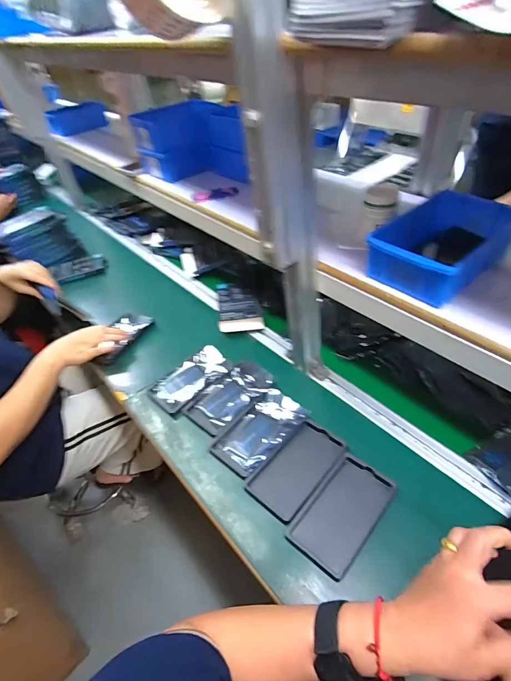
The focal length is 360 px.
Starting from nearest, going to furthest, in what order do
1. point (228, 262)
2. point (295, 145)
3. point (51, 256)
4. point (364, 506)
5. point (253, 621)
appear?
1. point (253, 621)
2. point (295, 145)
3. point (364, 506)
4. point (228, 262)
5. point (51, 256)

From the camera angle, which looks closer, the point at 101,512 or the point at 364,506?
the point at 364,506

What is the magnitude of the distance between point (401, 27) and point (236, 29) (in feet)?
0.55

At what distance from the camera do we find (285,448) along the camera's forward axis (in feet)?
1.90

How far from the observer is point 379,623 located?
0.28m

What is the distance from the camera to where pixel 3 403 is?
71.4 centimetres

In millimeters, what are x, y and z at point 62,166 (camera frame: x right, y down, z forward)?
(-646, -582, 1309)

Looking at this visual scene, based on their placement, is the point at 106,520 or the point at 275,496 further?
the point at 106,520

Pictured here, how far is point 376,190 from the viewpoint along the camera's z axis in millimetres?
546

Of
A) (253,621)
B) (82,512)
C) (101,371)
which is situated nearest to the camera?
(253,621)

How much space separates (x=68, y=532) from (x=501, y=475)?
4.334ft

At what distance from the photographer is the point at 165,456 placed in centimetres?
60.9

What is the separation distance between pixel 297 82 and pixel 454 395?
528mm

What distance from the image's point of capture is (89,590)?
1187 mm

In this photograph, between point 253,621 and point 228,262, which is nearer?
point 253,621

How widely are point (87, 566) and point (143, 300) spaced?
923 mm

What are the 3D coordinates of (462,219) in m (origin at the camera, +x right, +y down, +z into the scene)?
(0.316, -0.182, 0.533)

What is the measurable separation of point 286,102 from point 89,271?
859mm

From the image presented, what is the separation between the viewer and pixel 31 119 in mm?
1243

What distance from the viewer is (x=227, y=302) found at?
0.87 metres

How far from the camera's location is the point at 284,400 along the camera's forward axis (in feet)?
2.19

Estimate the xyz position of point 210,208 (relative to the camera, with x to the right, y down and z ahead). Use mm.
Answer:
(-90, -270, 770)

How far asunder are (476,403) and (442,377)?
2.82 inches
